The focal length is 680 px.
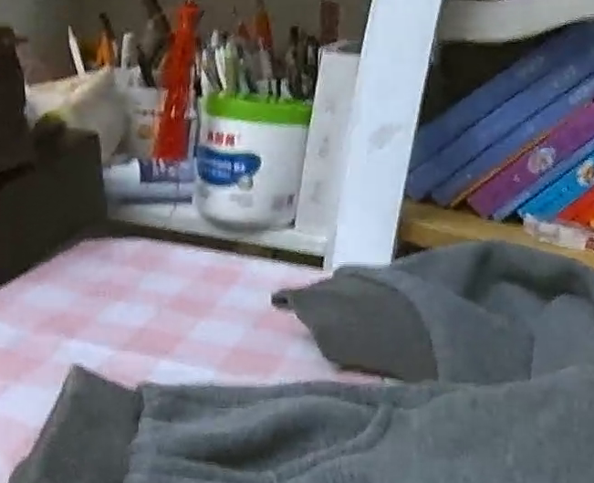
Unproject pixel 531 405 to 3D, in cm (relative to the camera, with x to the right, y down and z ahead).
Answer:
(8.5, 5.9, 23.3)

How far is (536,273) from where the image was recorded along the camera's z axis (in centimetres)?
36.5

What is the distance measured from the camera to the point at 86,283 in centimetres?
40.2

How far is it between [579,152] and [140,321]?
344 millimetres

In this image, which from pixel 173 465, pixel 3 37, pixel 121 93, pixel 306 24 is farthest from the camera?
pixel 306 24

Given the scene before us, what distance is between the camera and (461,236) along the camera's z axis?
0.466 m

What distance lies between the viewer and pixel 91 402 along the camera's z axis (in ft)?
0.736

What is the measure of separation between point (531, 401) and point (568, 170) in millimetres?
310

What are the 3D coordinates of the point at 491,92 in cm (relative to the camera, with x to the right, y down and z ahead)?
(14.3, -11.8, 50.2)

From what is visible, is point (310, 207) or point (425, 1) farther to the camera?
point (310, 207)

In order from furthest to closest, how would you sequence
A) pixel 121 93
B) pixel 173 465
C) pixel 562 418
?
pixel 121 93 → pixel 562 418 → pixel 173 465

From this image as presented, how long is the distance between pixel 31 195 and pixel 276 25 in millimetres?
373

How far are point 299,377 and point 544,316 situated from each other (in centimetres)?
13.3

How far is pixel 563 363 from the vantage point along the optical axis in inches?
11.63

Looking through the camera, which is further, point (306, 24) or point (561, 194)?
point (306, 24)

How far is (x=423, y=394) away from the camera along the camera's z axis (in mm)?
260

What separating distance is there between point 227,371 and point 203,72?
36.9 cm

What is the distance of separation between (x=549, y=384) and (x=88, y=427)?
16.9cm

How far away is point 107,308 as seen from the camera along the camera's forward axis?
370 mm

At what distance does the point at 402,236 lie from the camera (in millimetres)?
476

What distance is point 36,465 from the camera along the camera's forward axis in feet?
0.633

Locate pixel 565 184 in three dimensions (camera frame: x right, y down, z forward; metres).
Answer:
(0.203, -0.049, 0.497)

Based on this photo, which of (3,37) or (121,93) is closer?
(3,37)
